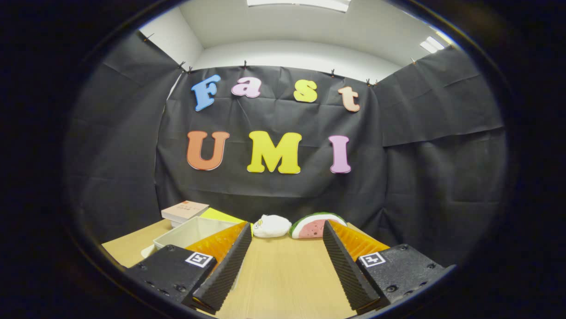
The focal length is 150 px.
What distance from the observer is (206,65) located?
3.227 ft

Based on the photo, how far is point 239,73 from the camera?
982 mm

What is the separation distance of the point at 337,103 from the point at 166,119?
131.8cm

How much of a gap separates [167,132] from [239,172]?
65.2 centimetres

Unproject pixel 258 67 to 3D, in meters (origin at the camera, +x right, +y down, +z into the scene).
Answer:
(-0.209, -0.872, 1.000)

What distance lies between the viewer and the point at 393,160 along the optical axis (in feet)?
2.94

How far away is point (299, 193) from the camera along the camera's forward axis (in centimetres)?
93.0

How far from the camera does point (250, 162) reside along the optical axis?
927 mm

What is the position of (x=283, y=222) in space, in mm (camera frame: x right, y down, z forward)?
(0, 347, 655)

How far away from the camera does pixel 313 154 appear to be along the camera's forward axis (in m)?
0.98

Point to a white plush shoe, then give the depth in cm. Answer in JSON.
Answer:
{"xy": [271, 226], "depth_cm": 62.2}

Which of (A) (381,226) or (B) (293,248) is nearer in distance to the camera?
(B) (293,248)

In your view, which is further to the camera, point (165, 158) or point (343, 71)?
point (343, 71)

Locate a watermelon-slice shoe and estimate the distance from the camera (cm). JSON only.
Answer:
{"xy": [314, 225], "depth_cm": 62.3}

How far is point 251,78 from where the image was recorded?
98.6 cm

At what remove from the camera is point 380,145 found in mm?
988

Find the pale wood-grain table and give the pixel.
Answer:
[284,274]

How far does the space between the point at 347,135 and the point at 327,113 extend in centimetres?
23.0

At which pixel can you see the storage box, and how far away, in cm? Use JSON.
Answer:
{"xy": [192, 230], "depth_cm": 42.0}

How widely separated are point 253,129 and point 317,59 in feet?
3.47
